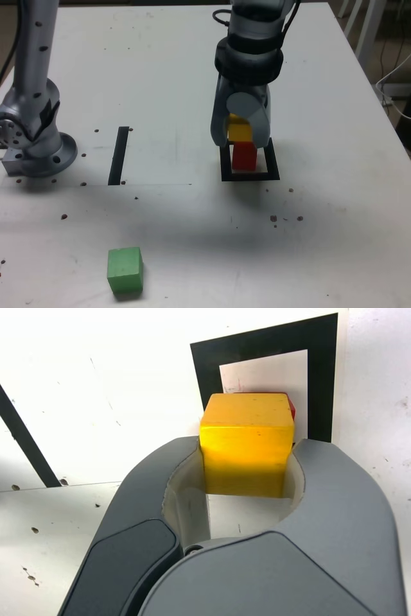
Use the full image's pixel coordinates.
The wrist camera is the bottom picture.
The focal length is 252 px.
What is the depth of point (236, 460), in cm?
11.1
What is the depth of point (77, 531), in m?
0.304
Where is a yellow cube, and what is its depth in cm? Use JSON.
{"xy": [248, 443], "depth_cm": 10.6}
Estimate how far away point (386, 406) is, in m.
0.182
